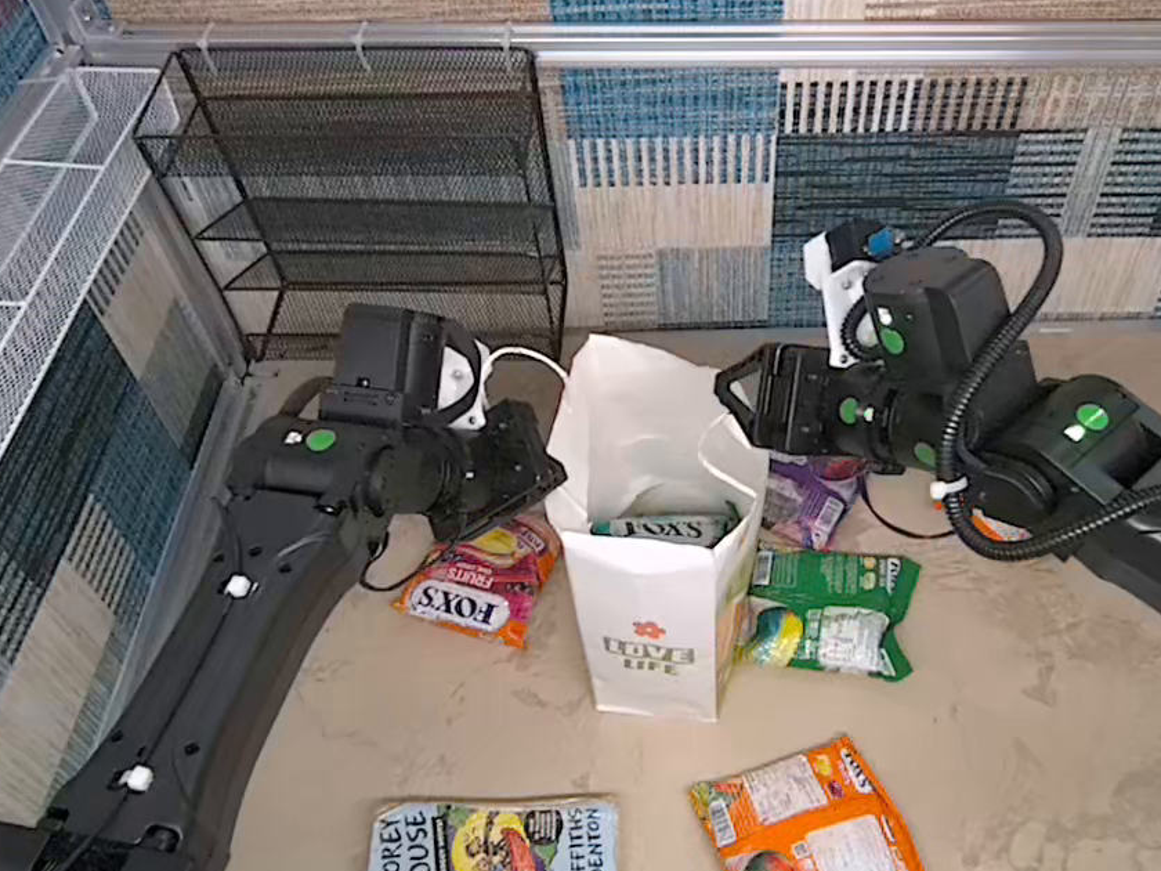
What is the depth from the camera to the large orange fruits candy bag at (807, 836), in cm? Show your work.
Edges: (722, 864), (892, 807)
True size ≈ 14.6 cm
Size in pixels = √((892 - 722)² + (864 - 807)²) = 179 px
Focal length ≈ 1050 px
Depth = focal length × true size / size in pixels = 1050 × 14.6 / 179 = 85.6 cm
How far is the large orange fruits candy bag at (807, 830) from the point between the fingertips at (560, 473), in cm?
34.8
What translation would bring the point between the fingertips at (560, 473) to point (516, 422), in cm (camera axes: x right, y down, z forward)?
-1.6, -3.8, -10.1
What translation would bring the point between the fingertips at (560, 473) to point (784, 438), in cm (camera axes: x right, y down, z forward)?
15.8, -2.7, -17.6
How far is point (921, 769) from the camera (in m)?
0.907
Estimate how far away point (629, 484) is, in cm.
101.9
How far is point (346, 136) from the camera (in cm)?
105.9
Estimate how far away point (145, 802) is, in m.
0.425
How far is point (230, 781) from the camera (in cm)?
45.7
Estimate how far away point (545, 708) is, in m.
0.942
